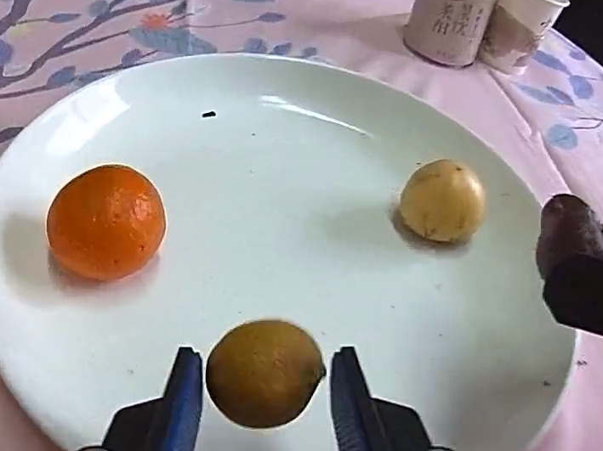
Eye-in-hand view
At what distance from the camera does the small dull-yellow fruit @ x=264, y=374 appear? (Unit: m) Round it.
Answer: Looks like 0.11 m.
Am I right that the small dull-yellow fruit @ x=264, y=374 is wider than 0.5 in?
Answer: Yes
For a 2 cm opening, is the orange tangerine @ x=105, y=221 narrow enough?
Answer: No
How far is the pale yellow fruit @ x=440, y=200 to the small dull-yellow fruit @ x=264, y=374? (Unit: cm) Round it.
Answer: That's roughly 15 cm.
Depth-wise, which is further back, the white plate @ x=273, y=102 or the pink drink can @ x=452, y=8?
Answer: It's the pink drink can.
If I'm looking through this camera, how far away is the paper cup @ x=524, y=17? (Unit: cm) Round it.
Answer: Roughly 37 cm from the viewpoint.
